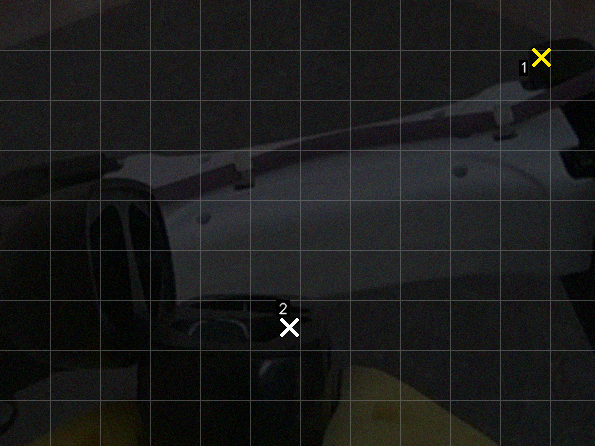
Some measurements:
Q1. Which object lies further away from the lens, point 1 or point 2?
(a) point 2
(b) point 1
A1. b

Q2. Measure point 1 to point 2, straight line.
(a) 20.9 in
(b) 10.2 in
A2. b

